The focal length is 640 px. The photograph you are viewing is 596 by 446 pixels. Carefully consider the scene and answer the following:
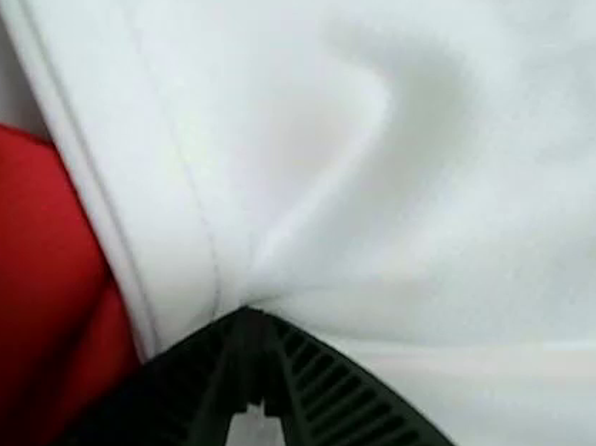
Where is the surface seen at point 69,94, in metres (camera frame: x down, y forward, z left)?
(-0.023, 0.116, 0.041)

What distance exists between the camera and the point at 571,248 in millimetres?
142

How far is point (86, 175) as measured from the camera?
117mm

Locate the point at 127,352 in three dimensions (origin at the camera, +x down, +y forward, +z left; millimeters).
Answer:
(26, 128, 34)

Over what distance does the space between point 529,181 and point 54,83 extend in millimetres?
97

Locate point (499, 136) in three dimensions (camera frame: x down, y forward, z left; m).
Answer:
(-0.018, 0.135, -0.042)

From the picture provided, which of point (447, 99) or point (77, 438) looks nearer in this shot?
point (77, 438)

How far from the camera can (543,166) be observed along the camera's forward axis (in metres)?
0.138

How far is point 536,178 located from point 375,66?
0.140 feet

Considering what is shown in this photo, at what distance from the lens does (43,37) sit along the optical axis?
4.47 inches

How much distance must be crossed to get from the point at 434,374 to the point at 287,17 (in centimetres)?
8.3

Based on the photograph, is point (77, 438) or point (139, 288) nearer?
point (77, 438)

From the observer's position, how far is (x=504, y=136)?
0.135 m

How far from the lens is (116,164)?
0.119 m

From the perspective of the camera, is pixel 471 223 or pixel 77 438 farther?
pixel 471 223

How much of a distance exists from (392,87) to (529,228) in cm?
4.3

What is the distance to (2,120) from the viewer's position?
0.392 ft

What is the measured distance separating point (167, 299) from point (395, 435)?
5.3cm

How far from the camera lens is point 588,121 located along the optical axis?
13.8 cm

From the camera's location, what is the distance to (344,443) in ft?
0.306

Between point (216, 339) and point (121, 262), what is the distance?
2.3cm
